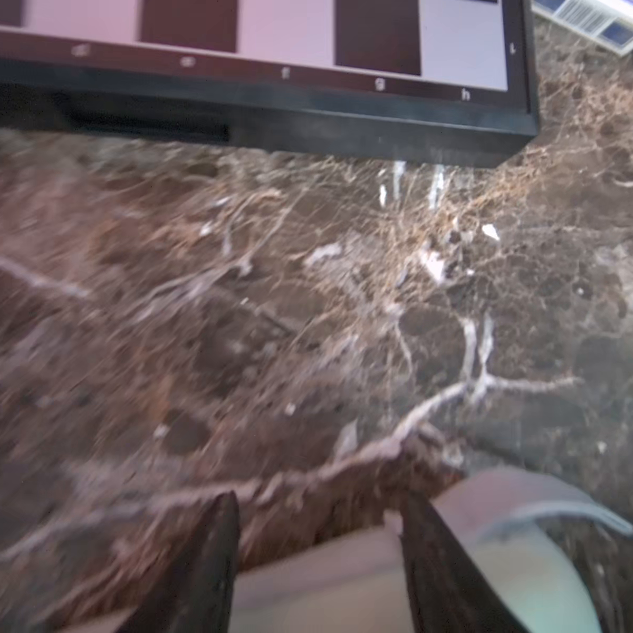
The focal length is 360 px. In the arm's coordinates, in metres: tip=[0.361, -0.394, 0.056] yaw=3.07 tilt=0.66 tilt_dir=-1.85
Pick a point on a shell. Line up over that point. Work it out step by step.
Shell: pixel (530, 592)
Where the gripper would land: (299, 470)
Error right in the image ~ 0.068 m
Error up in the image ~ -0.029 m
Image right, in the arm's axes = (cos(yaw), sin(yaw)) = (cos(3.07), sin(3.07)) = (-0.997, 0.072)
Image up, in the arm's axes = (-sin(yaw), cos(yaw)) = (-0.072, -0.997)
Move = error right * image right + error up * image up = 0.068 * (-0.997, 0.072) + (-0.029) * (-0.072, -0.997) = (-0.066, 0.034) m
Goal = tip + move = (0.361, -0.394) + (-0.066, 0.034) = (0.295, -0.360) m
Distance to move = sqrt((-0.066)**2 + 0.034**2) = 0.074 m
Lined up before the move (within 0.02 m)? 0.074 >= 0.02, so no
